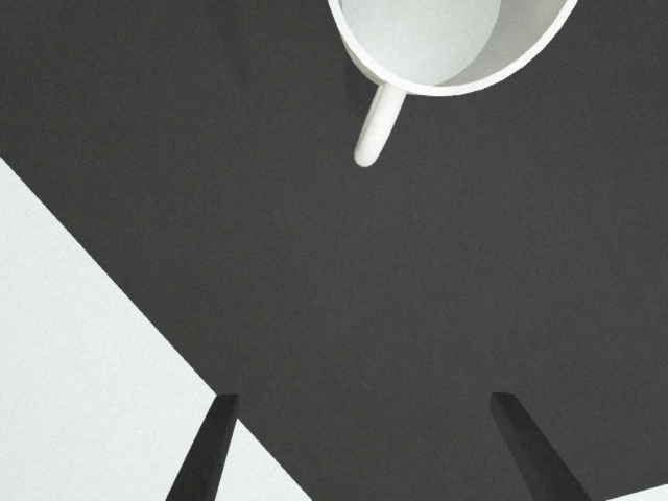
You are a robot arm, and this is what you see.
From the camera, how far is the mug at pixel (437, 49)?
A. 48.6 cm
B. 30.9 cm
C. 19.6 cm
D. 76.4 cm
C

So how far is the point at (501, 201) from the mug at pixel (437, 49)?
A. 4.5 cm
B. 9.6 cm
B

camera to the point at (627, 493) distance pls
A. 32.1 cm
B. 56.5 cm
A

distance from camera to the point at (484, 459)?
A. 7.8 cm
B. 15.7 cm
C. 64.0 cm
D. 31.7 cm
D

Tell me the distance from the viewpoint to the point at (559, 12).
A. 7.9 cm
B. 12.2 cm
B

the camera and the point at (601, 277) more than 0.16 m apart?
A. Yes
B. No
A

